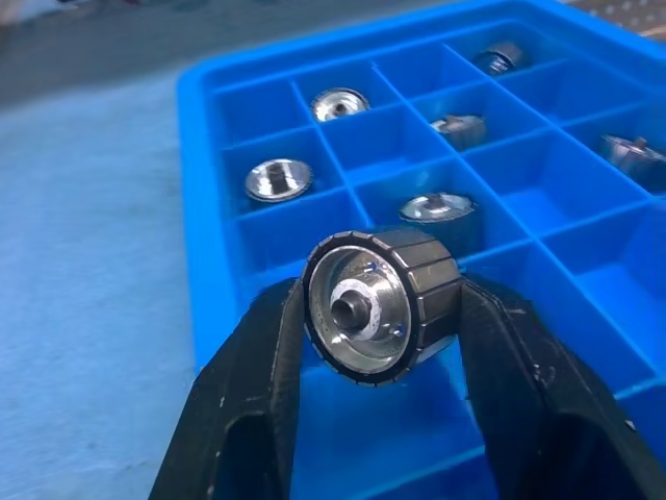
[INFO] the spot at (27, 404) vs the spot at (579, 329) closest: the spot at (579, 329)
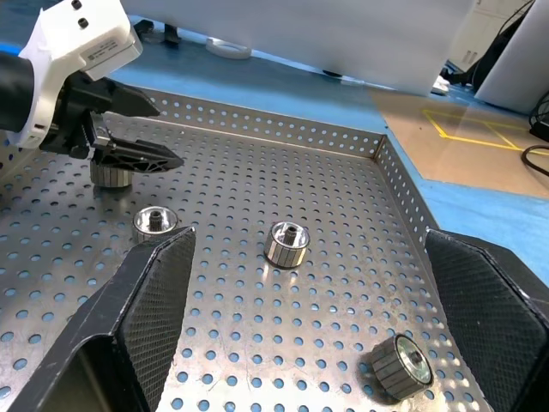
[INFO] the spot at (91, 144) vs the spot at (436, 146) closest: the spot at (91, 144)
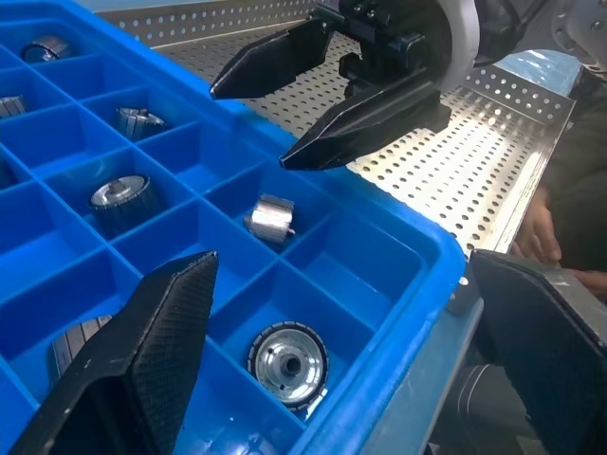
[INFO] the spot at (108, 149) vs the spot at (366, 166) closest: the spot at (108, 149)
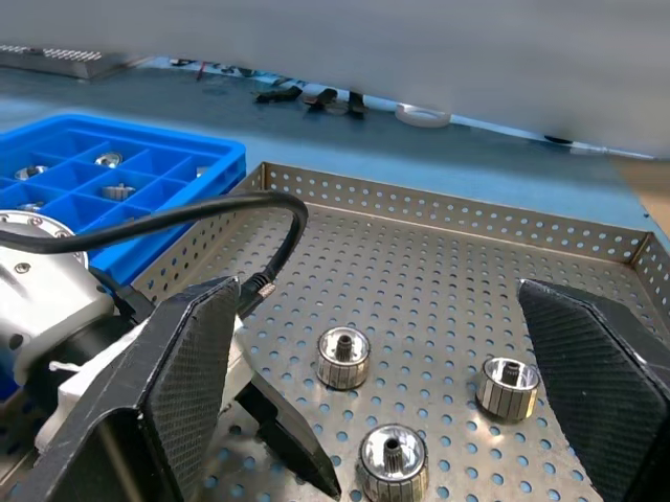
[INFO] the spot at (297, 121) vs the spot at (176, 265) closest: the spot at (176, 265)
